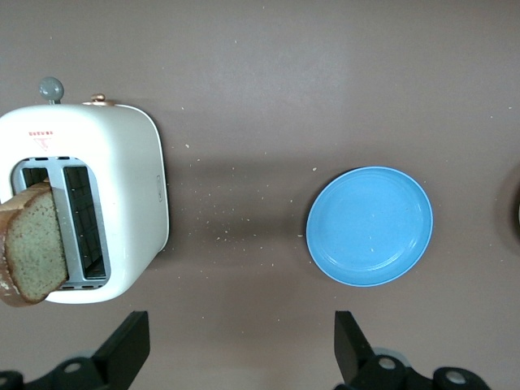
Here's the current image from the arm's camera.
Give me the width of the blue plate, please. Roughly 0.198 m.
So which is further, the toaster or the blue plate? The blue plate.
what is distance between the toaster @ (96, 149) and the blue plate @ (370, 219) Roughly 0.398 m.
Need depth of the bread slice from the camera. Roughly 0.300 m.
